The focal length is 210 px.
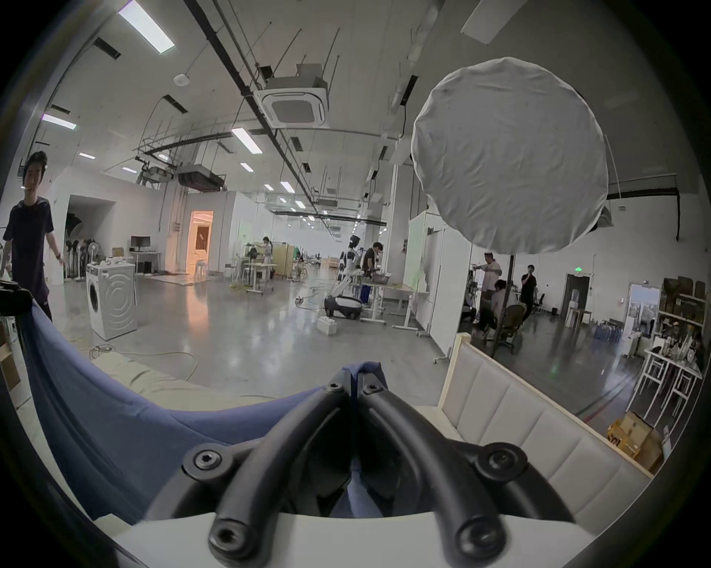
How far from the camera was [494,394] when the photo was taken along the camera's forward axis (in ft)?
1.790

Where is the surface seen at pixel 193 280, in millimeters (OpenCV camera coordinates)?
(-4763, -122, 4975)

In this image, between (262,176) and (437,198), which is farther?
(262,176)

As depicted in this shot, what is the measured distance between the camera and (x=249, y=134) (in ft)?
10.285

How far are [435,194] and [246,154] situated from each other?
7.348 m

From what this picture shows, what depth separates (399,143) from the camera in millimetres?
3278

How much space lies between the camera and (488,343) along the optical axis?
3.135m

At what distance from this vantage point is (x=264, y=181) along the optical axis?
256.27 inches

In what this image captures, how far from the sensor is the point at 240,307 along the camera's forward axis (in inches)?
145.46

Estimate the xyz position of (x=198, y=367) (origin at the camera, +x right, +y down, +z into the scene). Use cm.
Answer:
(-149.9, 78.9, 153.6)

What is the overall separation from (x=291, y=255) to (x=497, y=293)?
18.799 ft

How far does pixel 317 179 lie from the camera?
7.197 m

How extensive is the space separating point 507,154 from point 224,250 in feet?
23.855

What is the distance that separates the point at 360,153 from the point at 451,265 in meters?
5.266

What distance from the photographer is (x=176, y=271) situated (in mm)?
5556

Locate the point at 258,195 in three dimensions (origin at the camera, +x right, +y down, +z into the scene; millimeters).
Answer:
(-3482, -3193, 6579)

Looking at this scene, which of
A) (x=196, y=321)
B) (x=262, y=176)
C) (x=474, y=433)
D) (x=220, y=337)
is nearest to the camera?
(x=474, y=433)

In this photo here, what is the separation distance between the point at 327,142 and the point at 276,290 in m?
4.832

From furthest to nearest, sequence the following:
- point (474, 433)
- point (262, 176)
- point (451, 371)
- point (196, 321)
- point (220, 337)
point (262, 176), point (196, 321), point (220, 337), point (451, 371), point (474, 433)

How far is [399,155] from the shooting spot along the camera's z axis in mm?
3796

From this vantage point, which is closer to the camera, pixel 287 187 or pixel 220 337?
pixel 220 337

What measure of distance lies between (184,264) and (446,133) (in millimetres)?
8059

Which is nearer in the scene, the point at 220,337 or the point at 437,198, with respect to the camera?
the point at 437,198
